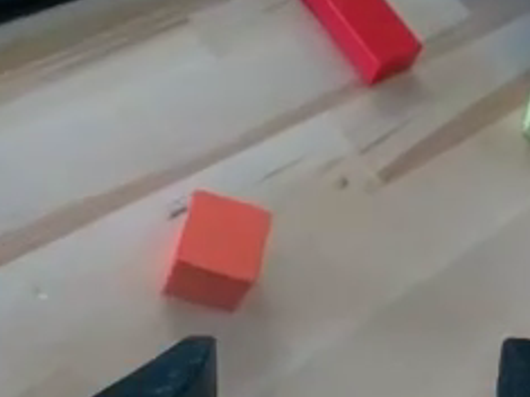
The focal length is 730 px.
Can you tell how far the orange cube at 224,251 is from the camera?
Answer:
25.5cm
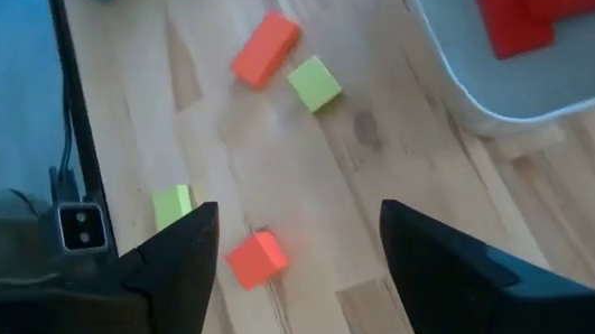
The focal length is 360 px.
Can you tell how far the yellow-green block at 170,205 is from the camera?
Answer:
30.5cm
